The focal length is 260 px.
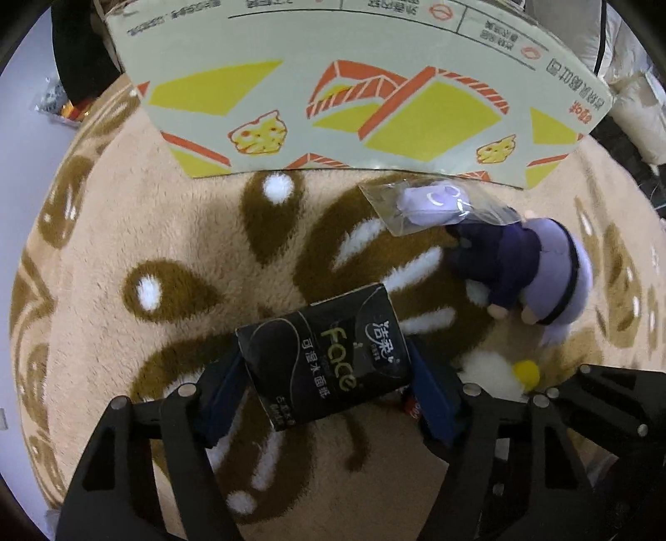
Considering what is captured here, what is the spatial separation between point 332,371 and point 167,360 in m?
0.08

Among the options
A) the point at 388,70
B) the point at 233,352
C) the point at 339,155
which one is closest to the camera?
the point at 388,70

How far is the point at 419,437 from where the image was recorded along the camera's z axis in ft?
0.36

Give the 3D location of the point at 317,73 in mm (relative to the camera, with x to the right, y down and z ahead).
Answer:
(-4, -72, 73)

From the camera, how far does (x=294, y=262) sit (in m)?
0.12

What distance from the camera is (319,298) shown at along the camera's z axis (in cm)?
12.1

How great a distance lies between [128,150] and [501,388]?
0.31 meters

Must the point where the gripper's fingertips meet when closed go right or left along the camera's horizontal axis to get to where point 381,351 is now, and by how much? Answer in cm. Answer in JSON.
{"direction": "right", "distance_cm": 2.1}

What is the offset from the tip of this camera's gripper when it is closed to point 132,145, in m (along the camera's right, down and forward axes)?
(-0.155, -0.134, 0.008)

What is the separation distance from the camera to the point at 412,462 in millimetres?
105

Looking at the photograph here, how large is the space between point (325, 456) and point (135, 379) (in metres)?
0.11

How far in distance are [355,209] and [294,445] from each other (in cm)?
12.6

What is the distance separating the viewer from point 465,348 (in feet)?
0.39

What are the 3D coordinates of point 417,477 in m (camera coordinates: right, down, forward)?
(0.049, 0.115, 0.103)

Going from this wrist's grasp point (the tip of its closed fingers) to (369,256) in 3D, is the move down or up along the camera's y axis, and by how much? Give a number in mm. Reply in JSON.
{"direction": "up", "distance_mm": 42}

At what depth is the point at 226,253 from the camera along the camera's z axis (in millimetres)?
120

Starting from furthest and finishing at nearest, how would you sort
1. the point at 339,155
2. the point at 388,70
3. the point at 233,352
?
the point at 339,155, the point at 233,352, the point at 388,70

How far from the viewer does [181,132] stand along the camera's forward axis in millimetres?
90

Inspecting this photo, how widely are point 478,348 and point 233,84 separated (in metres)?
0.17

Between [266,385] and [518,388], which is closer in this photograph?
[266,385]

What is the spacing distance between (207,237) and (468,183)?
0.15 m

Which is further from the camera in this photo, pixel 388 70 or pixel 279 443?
pixel 279 443

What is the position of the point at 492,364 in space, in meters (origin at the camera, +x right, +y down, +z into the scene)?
(0.093, 0.053, 0.118)

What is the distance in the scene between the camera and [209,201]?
12.4cm

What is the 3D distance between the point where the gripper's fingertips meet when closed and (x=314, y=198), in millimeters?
74

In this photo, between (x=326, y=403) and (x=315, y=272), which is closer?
(x=326, y=403)

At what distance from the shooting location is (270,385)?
0.09 m
